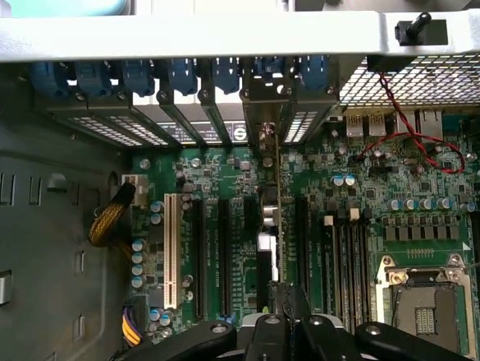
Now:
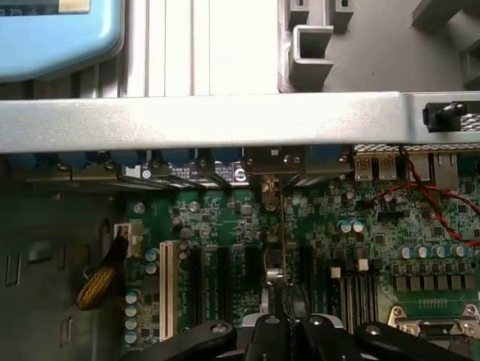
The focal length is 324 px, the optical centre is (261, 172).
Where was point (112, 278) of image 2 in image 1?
[121, 213]
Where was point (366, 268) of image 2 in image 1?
[357, 217]
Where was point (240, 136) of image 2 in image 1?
[237, 47]
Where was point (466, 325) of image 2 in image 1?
[451, 272]
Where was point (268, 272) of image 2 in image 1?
[265, 209]
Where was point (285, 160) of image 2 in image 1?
[278, 90]
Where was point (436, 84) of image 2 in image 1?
hidden
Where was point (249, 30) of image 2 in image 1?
[248, 2]
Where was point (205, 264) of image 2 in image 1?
[206, 216]
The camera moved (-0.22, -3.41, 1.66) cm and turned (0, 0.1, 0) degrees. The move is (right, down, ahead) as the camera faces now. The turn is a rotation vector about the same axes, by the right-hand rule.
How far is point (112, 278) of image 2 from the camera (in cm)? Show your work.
Same point in image 1: (121, 213)
Lens distortion: small
Corrected for the turn = (121, 213) rotated by (0, -0.1, 0) degrees = (120, 213)
Parallax in y = 213 - 278 = -65 px
Pixels from centre = 213 - 172 = 41 px
Depth = (focal length * move down - pixels from centre * move ahead) / parallax = (324 * (-3.41) - 41 * 1.66) / (-65) = (-1104.84 - 68.06) / (-65) = -1172.9 / (-65) = 18.0 cm
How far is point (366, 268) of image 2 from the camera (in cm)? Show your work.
Same point in image 1: (357, 217)
Lens distortion: small
Corrected for the turn = (357, 217) rotated by (0, -0.1, 0) degrees = (356, 217)
Parallax in y = 217 - 268 = -51 px
Pixels from centre = 217 - 172 = 45 px
Depth = (focal length * move down - pixels from centre * move ahead) / parallax = (324 * (-3.41) - 45 * 1.66) / (-51) = (-1104.84 - 74.7) / (-51) = -1179.54 / (-51) = 23.1 cm
